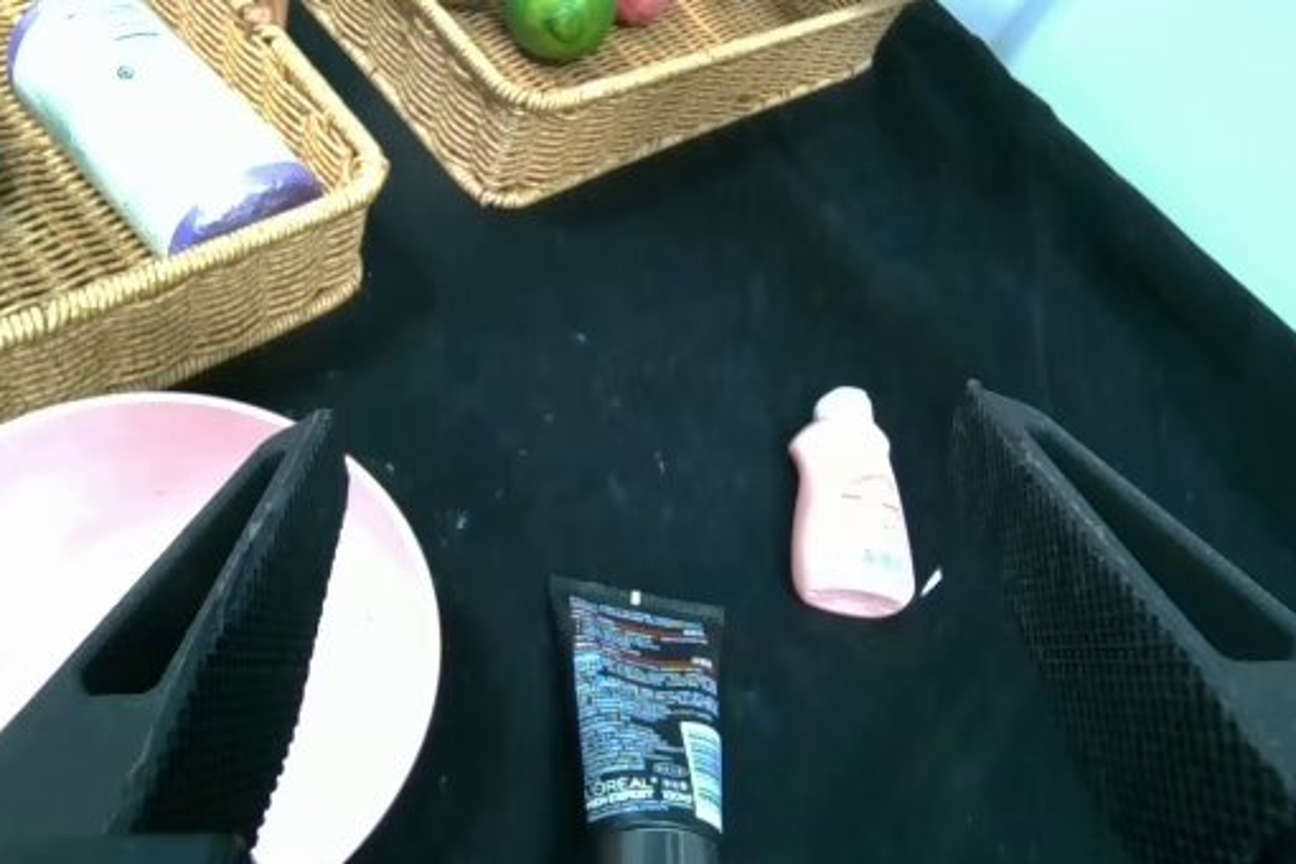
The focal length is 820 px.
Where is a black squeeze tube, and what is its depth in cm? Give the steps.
Location: (639, 639)
Edges: (581, 739), (721, 740)
Size in pixels = √((721 - 581)² + (740 - 739)²) = 140 px
True size ≈ 5.1 cm
Depth = focal length × true size / size in pixels = 820 × 5.1 / 140 = 29.9 cm
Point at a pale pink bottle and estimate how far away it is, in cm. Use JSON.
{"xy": [855, 557], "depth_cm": 35.3}
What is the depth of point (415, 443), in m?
0.336
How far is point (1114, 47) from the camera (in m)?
0.657
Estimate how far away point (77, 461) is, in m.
0.236
